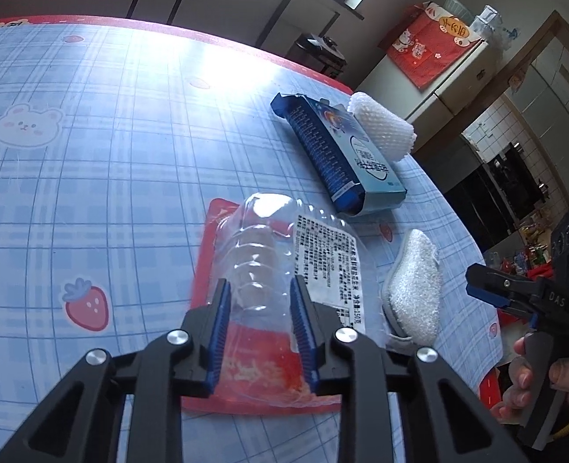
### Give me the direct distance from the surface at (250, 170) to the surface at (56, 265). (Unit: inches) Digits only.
6.7

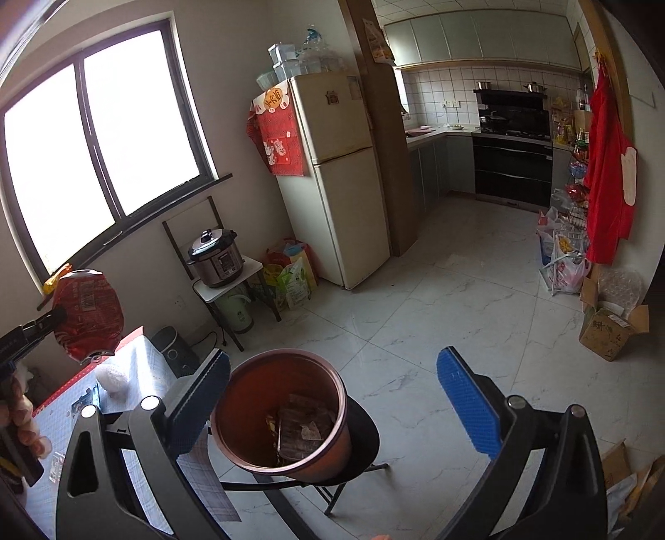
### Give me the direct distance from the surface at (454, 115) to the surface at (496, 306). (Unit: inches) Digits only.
102.5

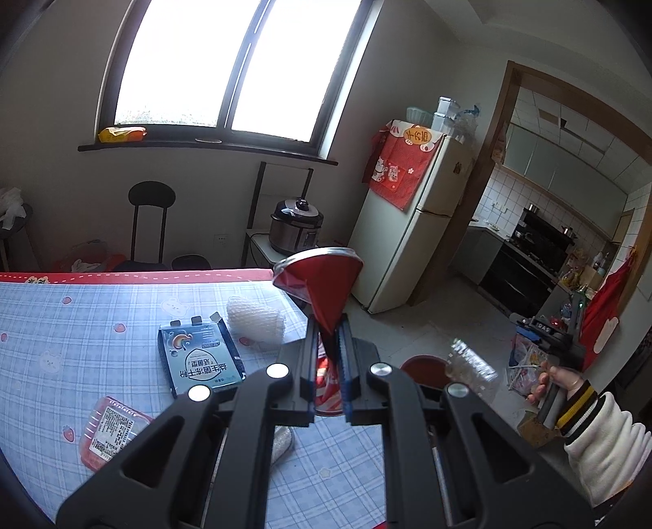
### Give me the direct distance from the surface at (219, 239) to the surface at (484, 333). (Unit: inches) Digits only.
98.6

